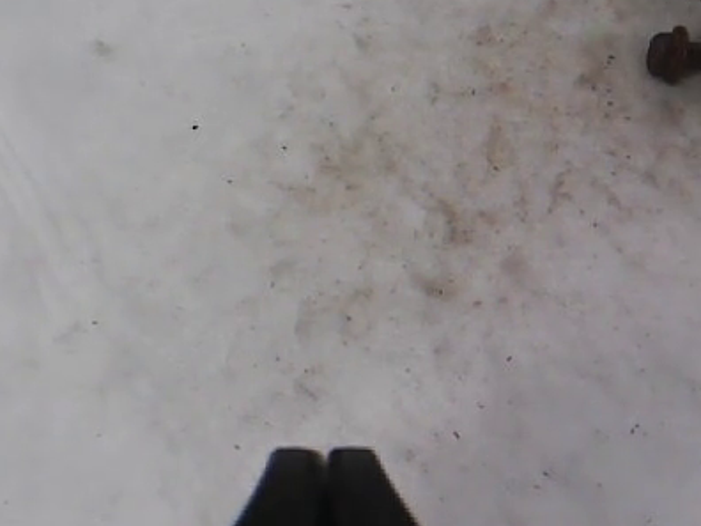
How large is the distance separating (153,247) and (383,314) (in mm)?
85

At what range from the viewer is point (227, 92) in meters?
0.333

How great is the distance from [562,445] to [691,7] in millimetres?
183

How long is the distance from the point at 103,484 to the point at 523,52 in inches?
8.60

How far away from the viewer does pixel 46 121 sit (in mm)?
328

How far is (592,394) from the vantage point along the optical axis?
28.3 cm

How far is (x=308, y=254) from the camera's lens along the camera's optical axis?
0.998ft

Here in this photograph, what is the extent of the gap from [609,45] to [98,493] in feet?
0.807

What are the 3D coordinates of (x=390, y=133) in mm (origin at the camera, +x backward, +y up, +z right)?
(-325, 48, 15)

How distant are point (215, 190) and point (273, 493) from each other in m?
0.226

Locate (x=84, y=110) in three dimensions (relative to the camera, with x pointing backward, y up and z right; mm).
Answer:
(-330, 58, -102)

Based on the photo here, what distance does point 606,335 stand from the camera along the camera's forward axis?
29.1 centimetres

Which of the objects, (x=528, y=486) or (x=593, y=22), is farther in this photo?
(x=593, y=22)

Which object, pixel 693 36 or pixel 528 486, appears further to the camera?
pixel 693 36

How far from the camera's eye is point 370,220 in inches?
12.19

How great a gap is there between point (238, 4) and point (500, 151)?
122 millimetres

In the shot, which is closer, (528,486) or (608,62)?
(528,486)

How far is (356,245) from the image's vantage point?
12.02 inches

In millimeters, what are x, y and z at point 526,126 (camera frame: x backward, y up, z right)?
(-326, 50, 65)

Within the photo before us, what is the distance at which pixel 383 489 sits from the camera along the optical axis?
0.100m

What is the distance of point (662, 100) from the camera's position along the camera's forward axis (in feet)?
1.081
